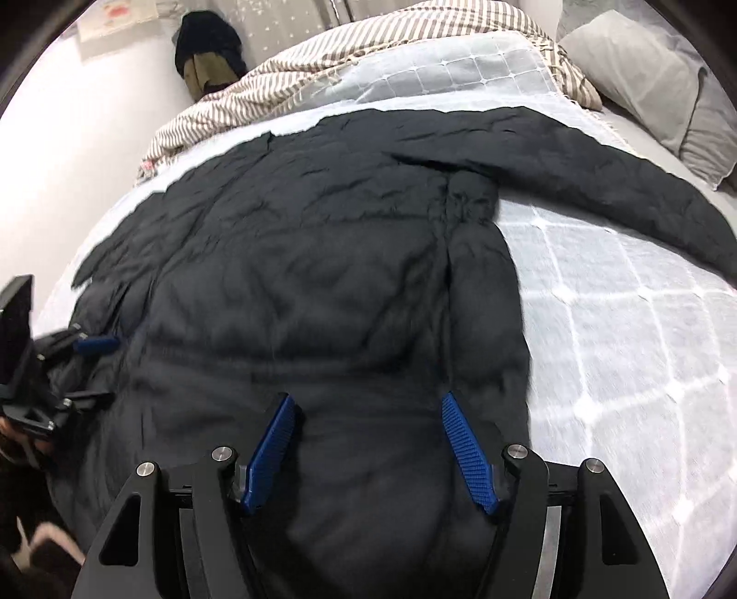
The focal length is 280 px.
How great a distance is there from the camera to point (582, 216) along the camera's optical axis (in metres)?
0.160

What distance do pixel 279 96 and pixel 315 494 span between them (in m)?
0.881

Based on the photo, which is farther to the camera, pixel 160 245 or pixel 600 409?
pixel 160 245

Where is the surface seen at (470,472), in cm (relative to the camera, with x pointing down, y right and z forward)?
(4.7, 3.2, 7.8)

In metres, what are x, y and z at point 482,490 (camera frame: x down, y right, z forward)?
(0.048, 0.033, 0.067)

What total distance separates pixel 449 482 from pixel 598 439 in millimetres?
72

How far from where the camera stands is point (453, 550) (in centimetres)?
7.3

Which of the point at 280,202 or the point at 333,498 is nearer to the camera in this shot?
the point at 333,498

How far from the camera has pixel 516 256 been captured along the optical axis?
0.153 meters

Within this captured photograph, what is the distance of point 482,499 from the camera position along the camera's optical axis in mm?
65

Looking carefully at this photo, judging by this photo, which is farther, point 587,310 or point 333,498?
point 587,310

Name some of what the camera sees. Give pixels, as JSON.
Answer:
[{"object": "dark padded jacket", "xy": [300, 277]}]

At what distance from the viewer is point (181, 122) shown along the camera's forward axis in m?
0.685

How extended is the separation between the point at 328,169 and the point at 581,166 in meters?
0.244

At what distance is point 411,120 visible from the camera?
304mm

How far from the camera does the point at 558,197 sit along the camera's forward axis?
171 mm

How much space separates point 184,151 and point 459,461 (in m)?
1.230

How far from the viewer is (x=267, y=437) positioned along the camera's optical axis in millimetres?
82
